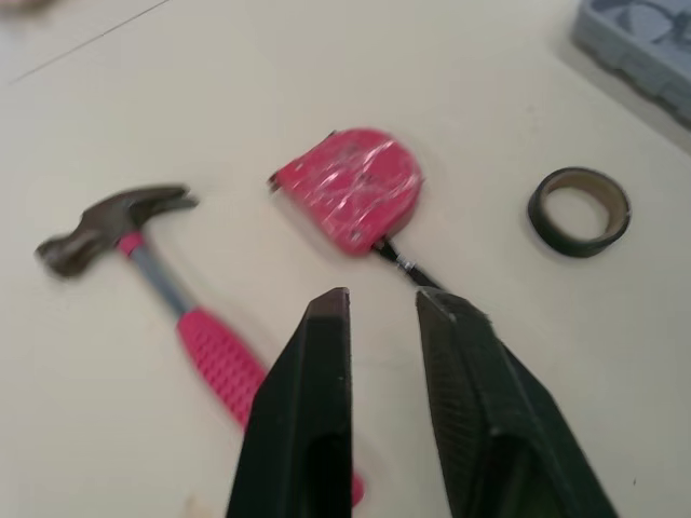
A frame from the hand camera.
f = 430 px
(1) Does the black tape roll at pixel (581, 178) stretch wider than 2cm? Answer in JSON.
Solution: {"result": true}
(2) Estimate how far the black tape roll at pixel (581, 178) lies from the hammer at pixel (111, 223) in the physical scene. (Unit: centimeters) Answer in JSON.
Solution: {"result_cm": 22.9}
